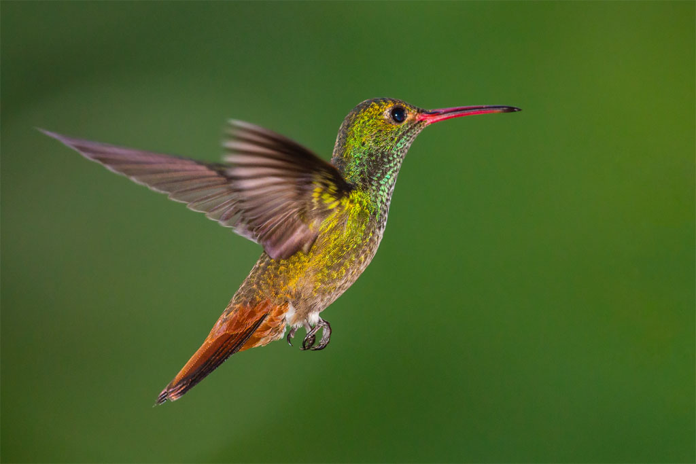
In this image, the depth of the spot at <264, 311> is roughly 9in.
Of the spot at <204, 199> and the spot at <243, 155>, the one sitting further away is the spot at <204, 199>.
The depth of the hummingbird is 8in.
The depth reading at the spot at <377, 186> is 8in.
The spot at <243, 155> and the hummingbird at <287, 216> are 1in apart.
